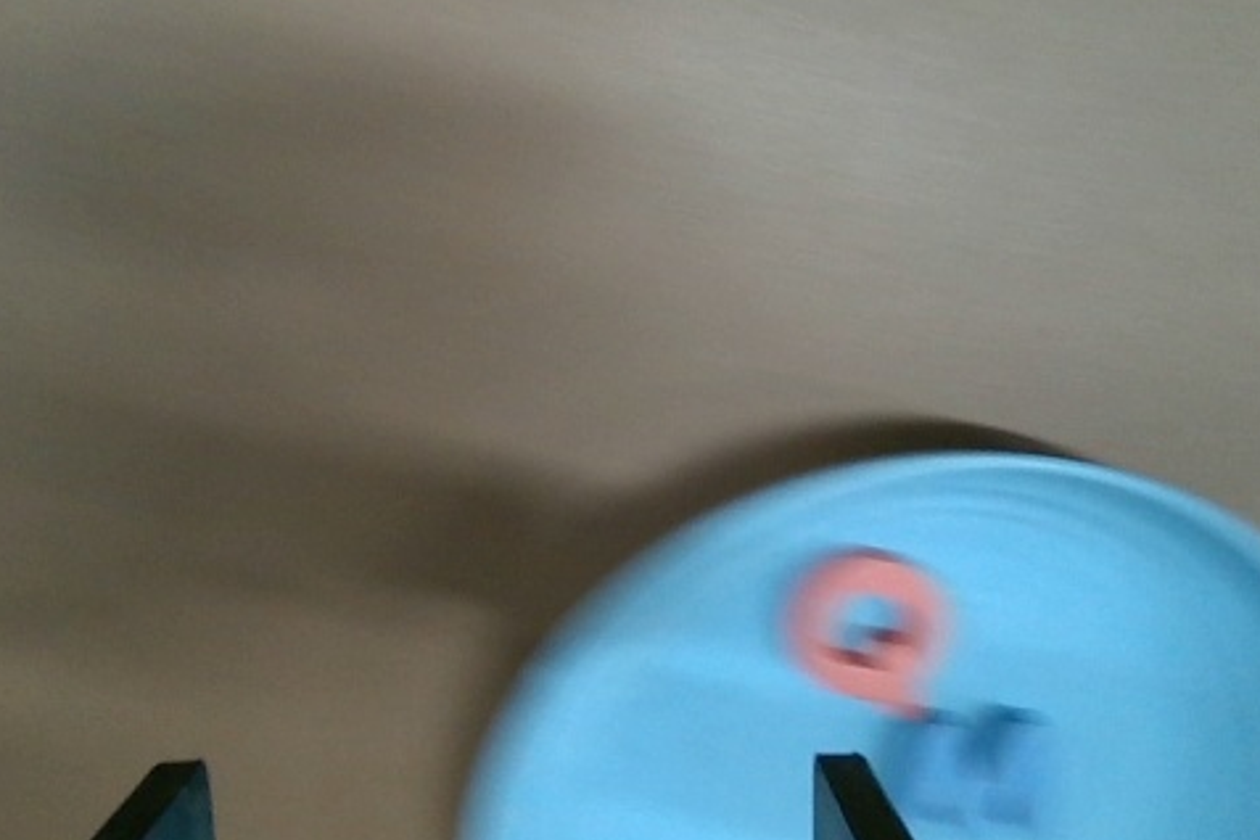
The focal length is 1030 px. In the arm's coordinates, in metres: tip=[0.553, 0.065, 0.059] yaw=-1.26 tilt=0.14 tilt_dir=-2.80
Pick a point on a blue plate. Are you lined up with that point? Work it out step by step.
Blue plate: pixel (1113, 709)
Where the gripper would land: (527, 601)
Offset right in the image ~ 0.130 m
Offset up in the image ~ -0.027 m
Image right, in the arm's axes = (cos(yaw), sin(yaw)) = (cos(-1.26), sin(-1.26)) = (0.306, -0.952)
Image up, in the arm's axes = (-sin(yaw), cos(yaw)) = (0.952, 0.306)
Move = offset right * image right + offset up * image up = 0.130 * (0.306, -0.952) + (-0.027) * (0.952, 0.306) = (0.014, -0.132) m
Target = tip + move = (0.553, 0.065) + (0.014, -0.132) = (0.567, -0.067) m
Distance to move = sqrt(0.014**2 + (-0.132)**2) = 0.133 m
Lined up (within 0.02 m)? 0.133 >= 0.02, so no
